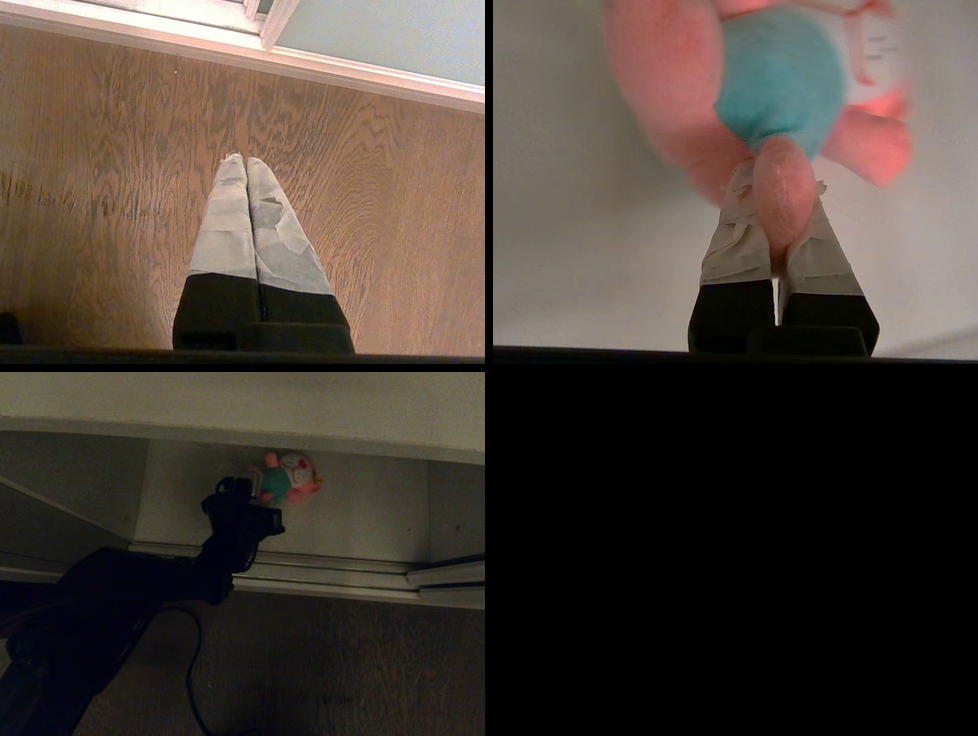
### Pixel (436, 349) and the grey-green sliding wardrobe door near (419, 40): which is further from the camera?
Pixel (436, 349)

### In this image, is pixel (401, 160) over 300 mm away from the camera? Return a boolean.
True

### How far would I have to move to get from the grey-green sliding wardrobe door near (419, 40) to pixel (421, 170) in a straight line in millimeters?
291 mm

